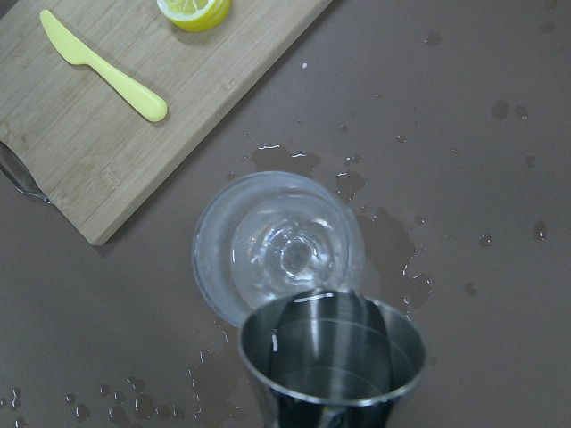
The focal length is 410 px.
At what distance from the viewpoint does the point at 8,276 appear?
15.26 inches

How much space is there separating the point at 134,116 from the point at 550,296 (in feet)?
1.240

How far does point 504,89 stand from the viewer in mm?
348

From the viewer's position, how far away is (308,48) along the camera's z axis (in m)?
0.376

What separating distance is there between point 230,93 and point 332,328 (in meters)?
0.257

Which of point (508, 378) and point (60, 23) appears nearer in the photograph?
point (508, 378)

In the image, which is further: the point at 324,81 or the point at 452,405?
the point at 324,81

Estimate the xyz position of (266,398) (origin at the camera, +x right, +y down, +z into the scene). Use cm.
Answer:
(-0.7, 6.0, 13.8)

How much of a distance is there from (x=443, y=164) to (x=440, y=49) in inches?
4.04

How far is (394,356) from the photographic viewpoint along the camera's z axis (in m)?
0.154

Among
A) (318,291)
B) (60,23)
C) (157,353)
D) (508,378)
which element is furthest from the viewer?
(60,23)

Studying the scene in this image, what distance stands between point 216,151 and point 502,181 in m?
0.245

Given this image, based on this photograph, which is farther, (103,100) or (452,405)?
(103,100)

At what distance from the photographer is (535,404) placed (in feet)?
1.028

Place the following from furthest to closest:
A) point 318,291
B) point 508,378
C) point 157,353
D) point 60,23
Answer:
point 60,23 → point 157,353 → point 508,378 → point 318,291

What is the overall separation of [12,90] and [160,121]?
15.5 cm

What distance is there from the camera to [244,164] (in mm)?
370

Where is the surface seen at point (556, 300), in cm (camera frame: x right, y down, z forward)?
(21.0, 6.5, 32.1)

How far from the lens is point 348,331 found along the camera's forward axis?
0.166 metres

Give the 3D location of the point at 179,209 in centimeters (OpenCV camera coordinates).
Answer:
(-9.5, -0.6, 37.3)

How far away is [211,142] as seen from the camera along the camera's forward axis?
1.237 ft

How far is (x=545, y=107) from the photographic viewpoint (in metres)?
0.341

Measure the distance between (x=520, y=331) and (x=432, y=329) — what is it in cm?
6.6
